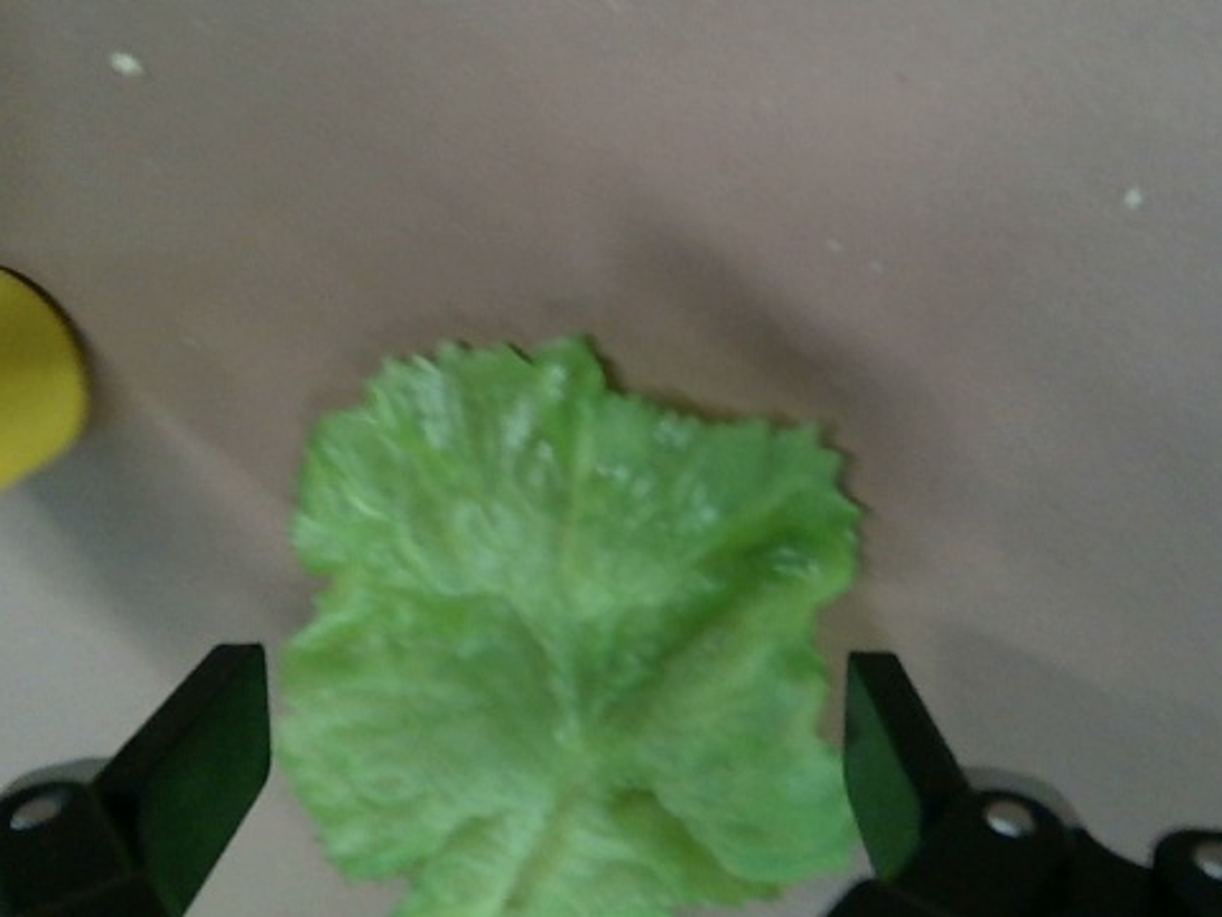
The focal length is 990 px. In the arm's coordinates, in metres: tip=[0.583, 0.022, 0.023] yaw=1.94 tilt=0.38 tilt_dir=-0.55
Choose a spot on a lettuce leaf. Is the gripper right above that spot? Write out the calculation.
Lettuce leaf: at (568, 627)
Going straight down, the gripper lands at: (586, 630)
Error right in the image ≈ -0.004 m
Error up in the image ≈ -0.001 m
Image right, in the arm's axes = (cos(yaw), sin(yaw)) = (cos(1.94), sin(1.94)) = (-0.361, 0.933)
Image up, in the arm's axes = (-sin(yaw), cos(yaw)) = (-0.933, -0.361)
Move = error right * image right + error up * image up = -0.004 * (-0.361, 0.933) + (-0.001) * (-0.933, -0.361) = (0.002, -0.003) m
New position = tip + move = (0.583, 0.022) + (0.002, -0.003) = (0.585, 0.019) m
Length of the move = sqrt(0.002^2 + (-0.003)^2) = 0.004 m
Lined up (within 0.02 m)? 0.004 < 0.02, so yes
